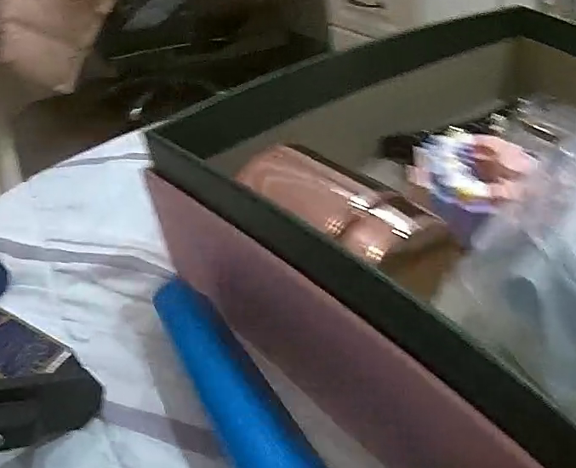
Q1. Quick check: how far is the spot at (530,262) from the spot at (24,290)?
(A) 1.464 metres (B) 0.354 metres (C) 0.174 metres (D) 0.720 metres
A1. C

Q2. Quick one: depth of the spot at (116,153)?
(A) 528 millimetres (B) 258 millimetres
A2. B

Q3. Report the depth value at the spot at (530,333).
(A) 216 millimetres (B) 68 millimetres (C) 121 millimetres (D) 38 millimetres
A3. C

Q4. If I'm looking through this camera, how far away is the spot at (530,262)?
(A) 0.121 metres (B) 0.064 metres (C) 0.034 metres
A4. A

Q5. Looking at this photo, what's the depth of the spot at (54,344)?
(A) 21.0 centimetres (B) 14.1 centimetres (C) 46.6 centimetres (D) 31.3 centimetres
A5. B

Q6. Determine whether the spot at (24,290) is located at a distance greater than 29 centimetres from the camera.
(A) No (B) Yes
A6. A

